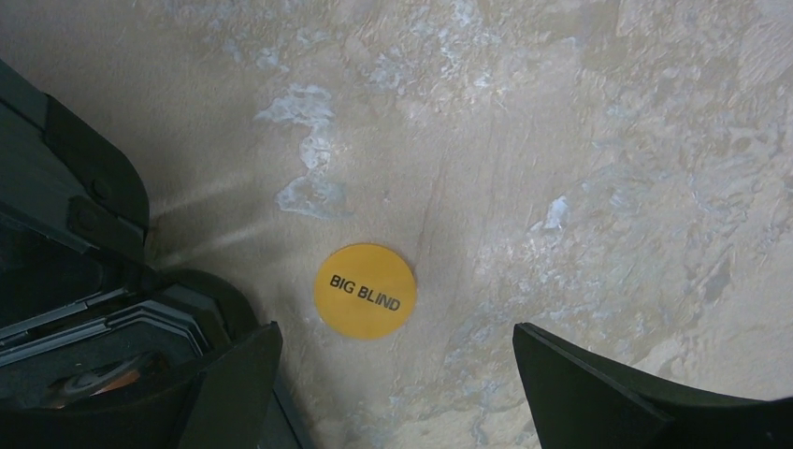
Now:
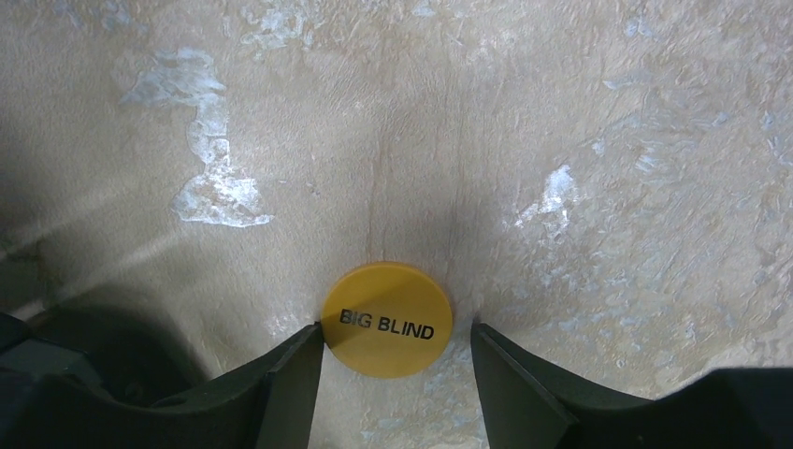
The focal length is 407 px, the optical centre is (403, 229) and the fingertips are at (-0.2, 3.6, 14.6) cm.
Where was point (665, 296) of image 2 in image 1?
[624, 297]
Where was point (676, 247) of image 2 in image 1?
[633, 261]
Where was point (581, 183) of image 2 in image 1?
[572, 210]
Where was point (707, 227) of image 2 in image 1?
[653, 249]
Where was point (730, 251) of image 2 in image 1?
[668, 267]
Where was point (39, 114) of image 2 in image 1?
[190, 119]
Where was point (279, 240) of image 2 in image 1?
[353, 232]
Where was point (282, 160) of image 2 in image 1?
[367, 172]
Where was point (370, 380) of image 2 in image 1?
[404, 352]
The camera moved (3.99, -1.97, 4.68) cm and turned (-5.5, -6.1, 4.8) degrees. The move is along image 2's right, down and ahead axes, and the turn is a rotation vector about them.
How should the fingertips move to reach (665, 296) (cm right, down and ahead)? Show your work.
In image 1: (624, 297)
Lens distortion: small
With the camera's turn undone = (624, 297) rotated by (5.5, 6.1, -4.8) degrees = (685, 239)
Parallax in y = 239 - 296 = -57 px
Pixels from centre = 239 - 229 = 10 px
Depth = (focal length * move down - pixels from centre * move ahead) / parallax = (407 * (-1.97) - 10 * 4.68) / (-57) = (-801.79 - 46.8) / (-57) = -848.59 / (-57) = 14.9 cm
Right of the camera = (x - centre x) * depth / focal length = (665 - 403) * 14.9 / 407 = 9.6 cm
Down from the camera = (y - centre y) * depth / focal length = (296 - 229) * 14.9 / 407 = 2.5 cm
Offset = (right, down, depth) - fingertips = (9.6, 2.5, 14.9) - (-0.2, 3.6, 14.6) = (9.8, -1.1, 0.3) cm
Between the fingers? no
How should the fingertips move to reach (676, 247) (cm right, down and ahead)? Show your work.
In image 1: (633, 261)
Lens distortion: small
With the camera's turn undone = (633, 261) rotated by (5.5, 6.1, -4.8) degrees = (694, 200)
Parallax in y = 200 - 247 = -47 px
Pixels from centre = 200 - 229 = -29 px
Depth = (focal length * move down - pixels from centre * move ahead) / parallax = (407 * (-1.97) - (-29) * 4.68) / (-47) = (-801.79 - (-135.72)) / (-47) = -666.07 / (-47) = 14.2 cm
Right of the camera = (x - centre x) * depth / focal length = (676 - 403) * 14.2 / 407 = 9.5 cm
Down from the camera = (y - centre y) * depth / focal length = (247 - 229) * 14.2 / 407 = 0.6 cm
Offset = (right, down, depth) - fingertips = (9.5, 0.6, 14.2) - (-0.2, 3.6, 14.6) = (9.7, -3.0, -0.4) cm
Between the fingers? no
